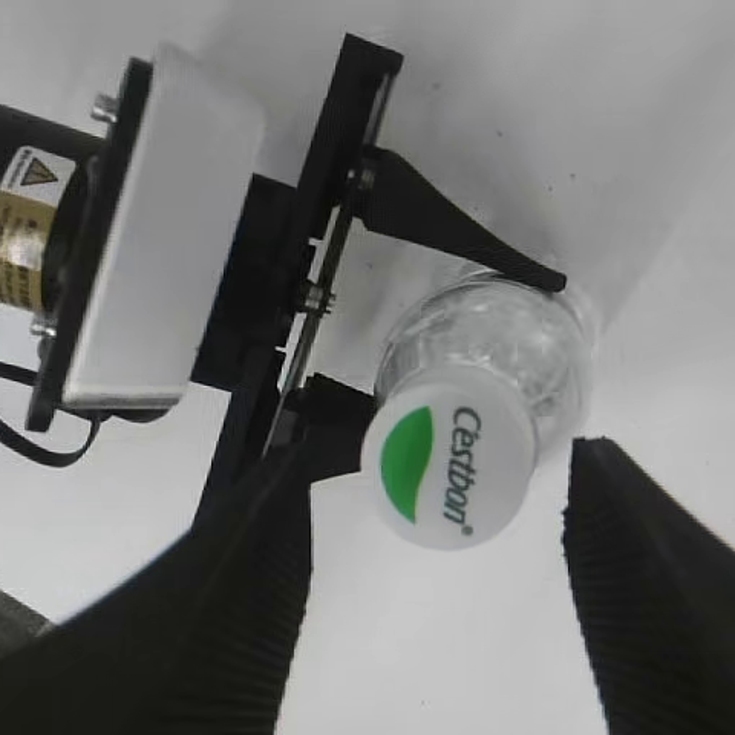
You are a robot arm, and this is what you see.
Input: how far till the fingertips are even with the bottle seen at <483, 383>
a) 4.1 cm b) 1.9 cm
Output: b
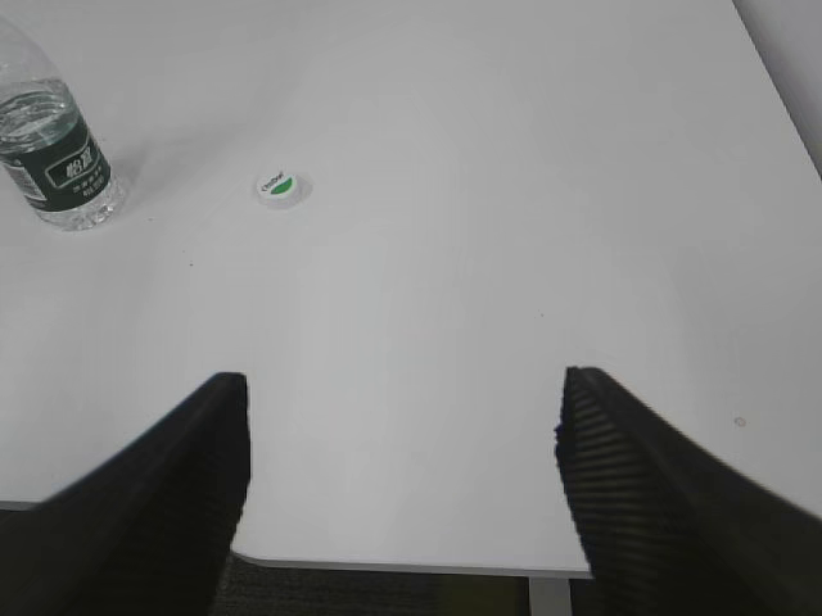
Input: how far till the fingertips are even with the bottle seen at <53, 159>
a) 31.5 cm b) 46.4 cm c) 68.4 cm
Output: a
